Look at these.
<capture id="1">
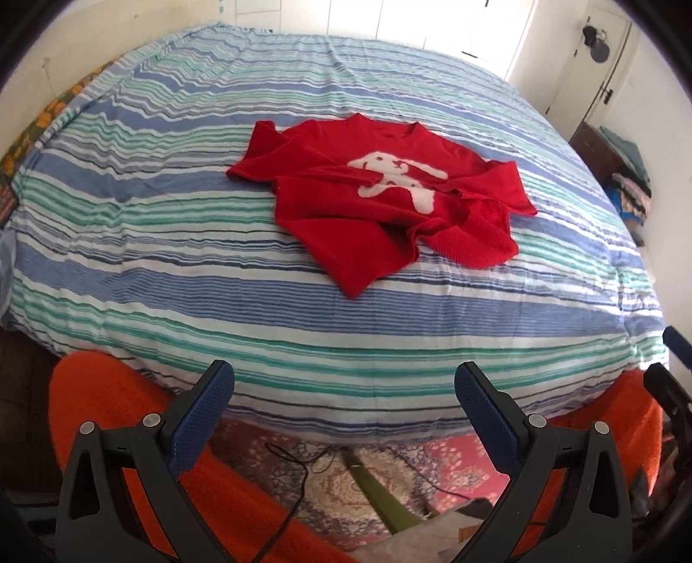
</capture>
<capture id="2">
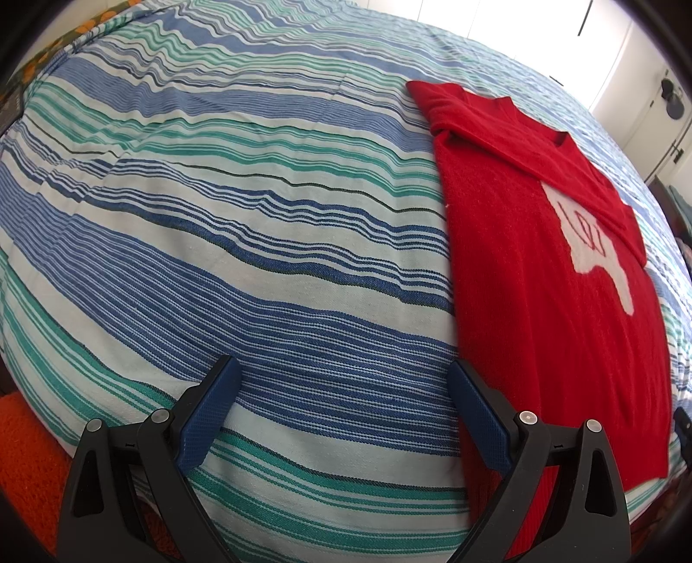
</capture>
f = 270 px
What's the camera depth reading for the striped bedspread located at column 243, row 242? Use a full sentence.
The z-distance from the camera to the striped bedspread located at column 243, row 242 is 0.124 meters.
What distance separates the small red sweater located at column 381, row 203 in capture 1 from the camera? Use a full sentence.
From the look of it, the small red sweater located at column 381, row 203 in capture 1 is 0.359 meters from the camera.
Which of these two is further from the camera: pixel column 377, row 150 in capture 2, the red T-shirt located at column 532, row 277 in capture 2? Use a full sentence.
Depth comparison of pixel column 377, row 150 in capture 2 and the red T-shirt located at column 532, row 277 in capture 2: the farther is pixel column 377, row 150 in capture 2.
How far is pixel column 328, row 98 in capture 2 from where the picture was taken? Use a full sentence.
Pixel column 328, row 98 in capture 2 has a depth from the camera of 0.209 meters.
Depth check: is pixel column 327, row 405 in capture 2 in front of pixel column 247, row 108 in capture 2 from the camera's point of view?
yes
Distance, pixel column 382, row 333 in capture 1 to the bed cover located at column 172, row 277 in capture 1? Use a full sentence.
Measured in 3D, the distance from pixel column 382, row 333 in capture 1 to the bed cover located at column 172, row 277 in capture 1 is 0.255 meters.
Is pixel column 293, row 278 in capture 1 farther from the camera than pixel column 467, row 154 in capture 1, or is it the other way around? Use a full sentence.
Checking pixel column 293, row 278 in capture 1 against pixel column 467, row 154 in capture 1, the farther from the camera turns out to be pixel column 467, row 154 in capture 1.
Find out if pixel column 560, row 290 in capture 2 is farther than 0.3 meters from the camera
no
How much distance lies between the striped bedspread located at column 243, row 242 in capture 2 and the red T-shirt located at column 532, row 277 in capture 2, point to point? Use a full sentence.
The direct distance between the striped bedspread located at column 243, row 242 in capture 2 and the red T-shirt located at column 532, row 277 in capture 2 works out to 0.160 meters.
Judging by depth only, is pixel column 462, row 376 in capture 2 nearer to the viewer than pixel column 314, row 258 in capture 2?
yes
